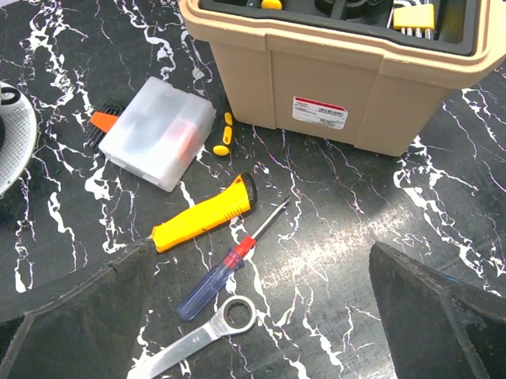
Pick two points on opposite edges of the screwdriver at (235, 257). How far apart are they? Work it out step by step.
Real size ~ 16.4 cm
Edge pixels: (180, 318), (290, 199)
Apparent size = sqrt((290 - 180)**2 + (318 - 199)**2) = 162 px
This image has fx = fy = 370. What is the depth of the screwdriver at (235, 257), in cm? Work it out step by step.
Depth = focal length * real size / apparent size = 370 * 16.4 / 162 = 37.5 cm
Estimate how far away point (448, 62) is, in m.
0.246
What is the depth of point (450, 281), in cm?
9.9
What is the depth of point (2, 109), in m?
0.452
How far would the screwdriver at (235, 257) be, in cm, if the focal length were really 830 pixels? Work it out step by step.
Depth = focal length * real size / apparent size = 830 * 16.4 / 162 = 84.0 cm
